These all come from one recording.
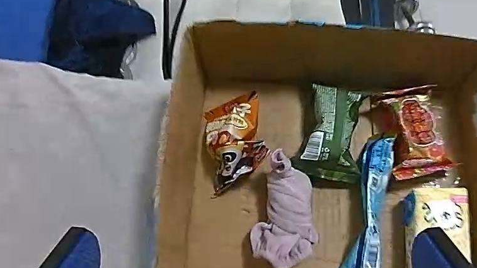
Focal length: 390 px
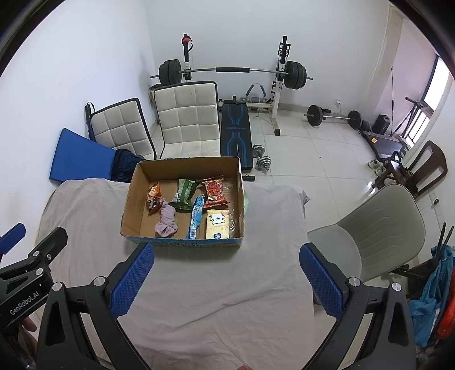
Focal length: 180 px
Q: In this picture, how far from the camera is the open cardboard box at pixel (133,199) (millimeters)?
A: approx. 487 mm
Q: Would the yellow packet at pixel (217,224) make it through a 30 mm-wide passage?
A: no
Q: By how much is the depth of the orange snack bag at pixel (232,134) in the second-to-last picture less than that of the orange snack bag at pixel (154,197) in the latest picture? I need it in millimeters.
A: 139 mm
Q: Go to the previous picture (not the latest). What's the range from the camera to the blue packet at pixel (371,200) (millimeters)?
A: approx. 372 mm
